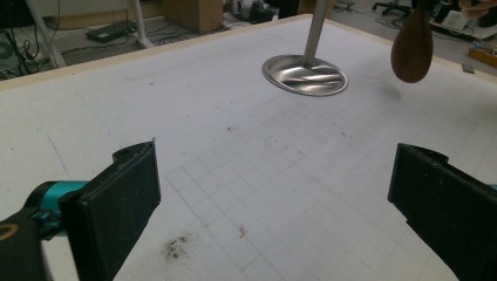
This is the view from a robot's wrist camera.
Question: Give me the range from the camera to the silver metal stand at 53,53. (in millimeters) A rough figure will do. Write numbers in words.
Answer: one thousand five hundred eighty-seven millimetres

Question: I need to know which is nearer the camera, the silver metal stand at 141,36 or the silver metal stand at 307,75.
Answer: the silver metal stand at 307,75

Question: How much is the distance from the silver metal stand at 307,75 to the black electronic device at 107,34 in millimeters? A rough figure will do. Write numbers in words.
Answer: two thousand seventy-six millimetres

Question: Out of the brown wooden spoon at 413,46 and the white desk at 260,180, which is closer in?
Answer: the white desk

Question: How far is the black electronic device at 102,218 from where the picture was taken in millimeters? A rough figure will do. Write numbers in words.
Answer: sixty-six millimetres

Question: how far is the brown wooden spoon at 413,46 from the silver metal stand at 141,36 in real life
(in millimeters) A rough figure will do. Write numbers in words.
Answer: one thousand nine hundred thirty-four millimetres

